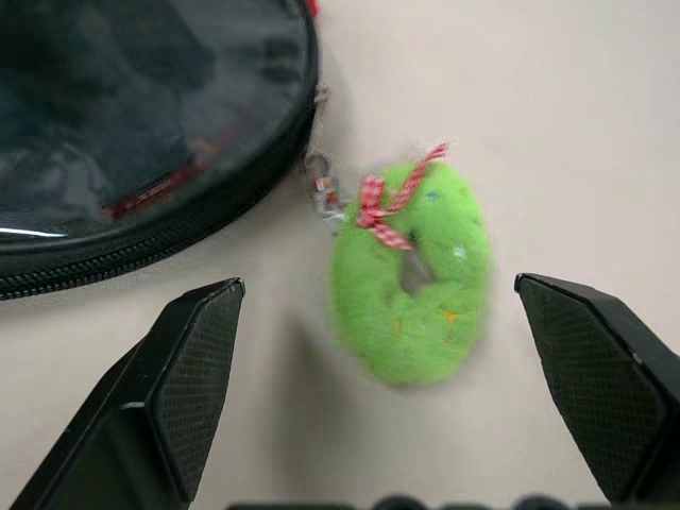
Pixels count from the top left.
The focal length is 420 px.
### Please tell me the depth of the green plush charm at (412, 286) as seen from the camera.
0.144 m

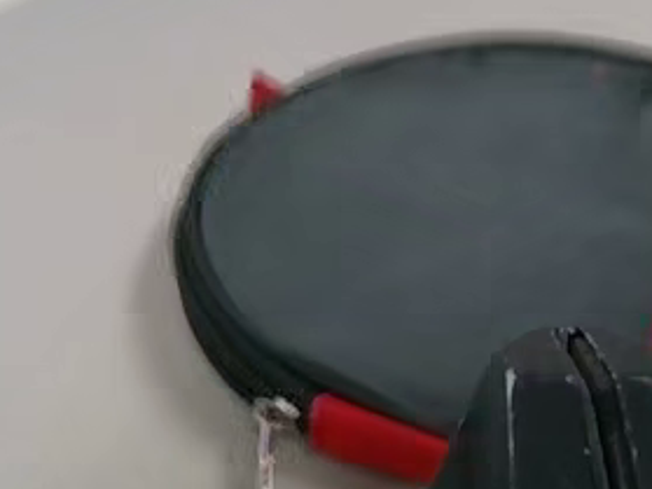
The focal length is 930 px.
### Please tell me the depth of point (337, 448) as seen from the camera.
0.206 m

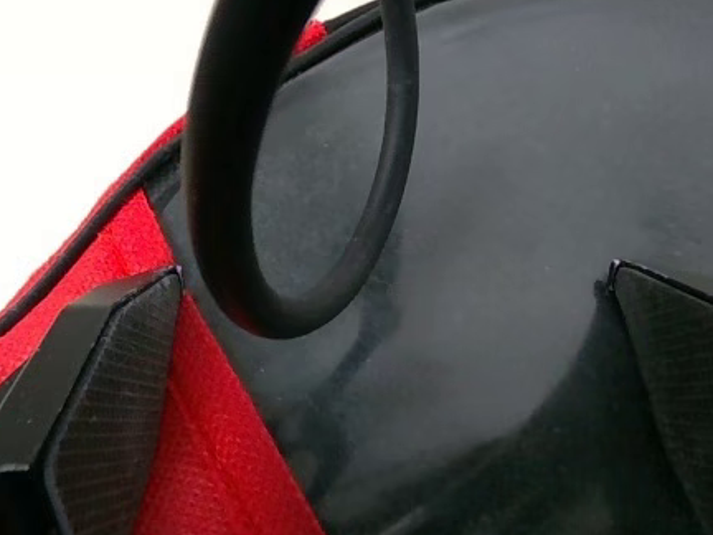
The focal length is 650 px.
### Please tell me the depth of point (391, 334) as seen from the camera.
0.101 m

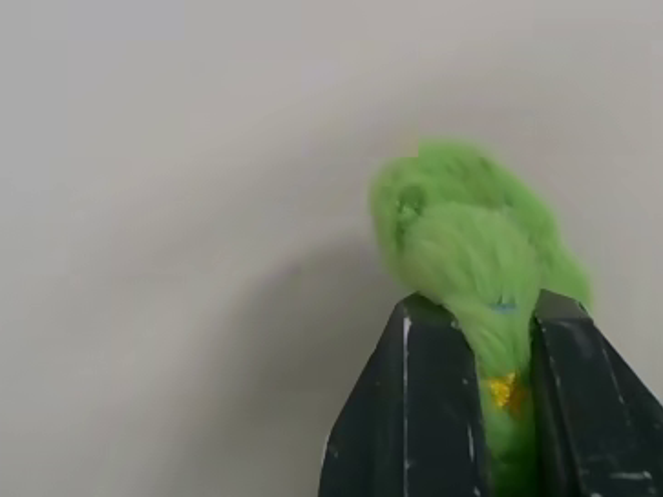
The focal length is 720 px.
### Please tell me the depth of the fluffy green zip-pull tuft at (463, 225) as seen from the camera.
0.090 m

